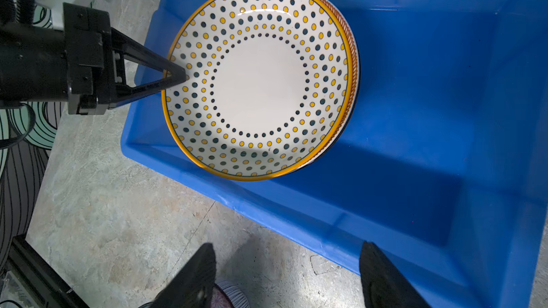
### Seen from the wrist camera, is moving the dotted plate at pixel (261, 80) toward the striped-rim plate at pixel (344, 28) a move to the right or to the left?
right

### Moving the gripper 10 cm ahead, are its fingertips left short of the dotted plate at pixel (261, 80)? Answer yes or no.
yes

